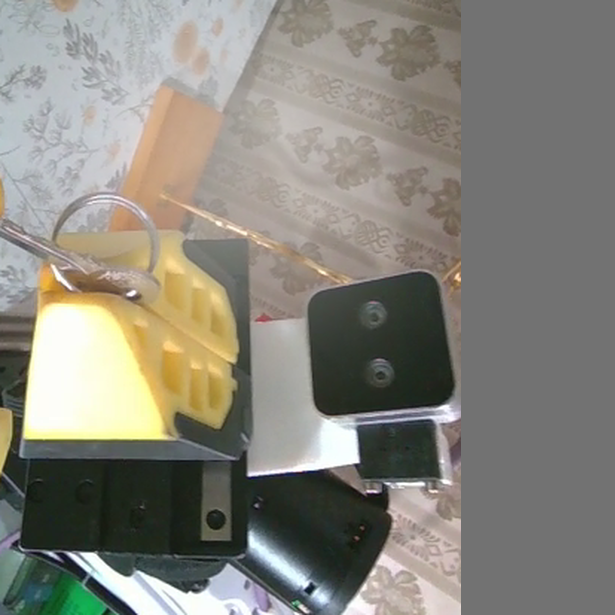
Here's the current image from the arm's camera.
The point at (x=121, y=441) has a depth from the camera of 5.0 inches.
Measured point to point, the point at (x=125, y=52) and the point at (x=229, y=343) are 16.7 inches apart.
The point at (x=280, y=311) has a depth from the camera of 28.4 inches.
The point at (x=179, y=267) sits 5.5 inches from the camera.
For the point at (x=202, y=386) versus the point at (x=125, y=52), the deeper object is the point at (x=125, y=52).
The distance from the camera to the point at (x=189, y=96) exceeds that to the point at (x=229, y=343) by 18.2 inches.
